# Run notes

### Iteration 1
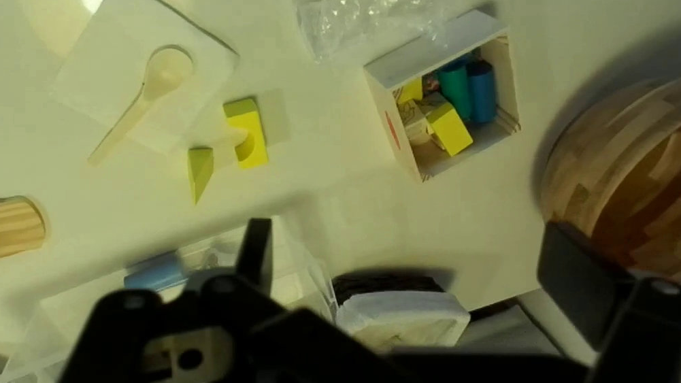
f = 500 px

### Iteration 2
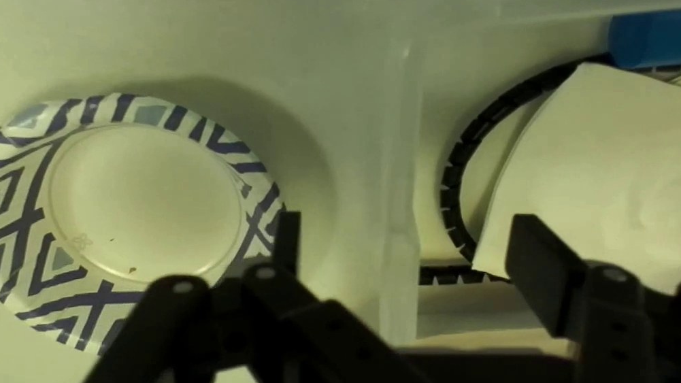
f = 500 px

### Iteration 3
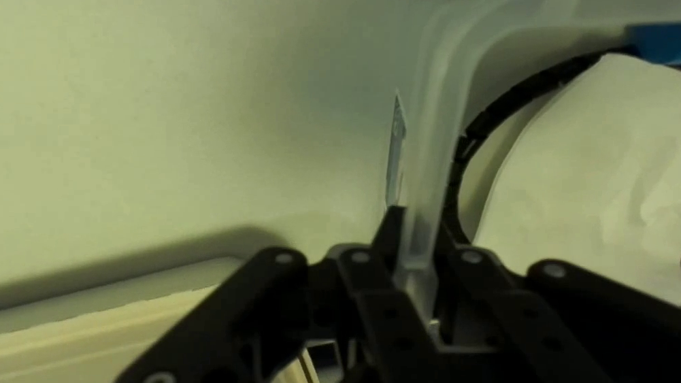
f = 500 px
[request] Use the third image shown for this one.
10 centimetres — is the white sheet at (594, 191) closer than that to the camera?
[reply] no
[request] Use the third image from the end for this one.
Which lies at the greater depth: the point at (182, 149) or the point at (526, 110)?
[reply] The point at (526, 110) is more distant.
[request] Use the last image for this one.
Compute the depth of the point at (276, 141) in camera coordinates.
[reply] About 23.6 centimetres from the camera.
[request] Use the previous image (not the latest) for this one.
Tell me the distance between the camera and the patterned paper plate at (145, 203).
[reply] I'd estimate 26.1 centimetres.
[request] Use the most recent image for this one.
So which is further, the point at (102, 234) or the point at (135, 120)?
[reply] The point at (102, 234), I'd say.
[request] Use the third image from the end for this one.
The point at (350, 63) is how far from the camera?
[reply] Maybe 50.6 centimetres.
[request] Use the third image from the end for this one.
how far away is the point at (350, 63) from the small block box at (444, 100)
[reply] ~11.3 centimetres
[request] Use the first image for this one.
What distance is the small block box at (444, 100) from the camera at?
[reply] Looks like 54.5 centimetres.
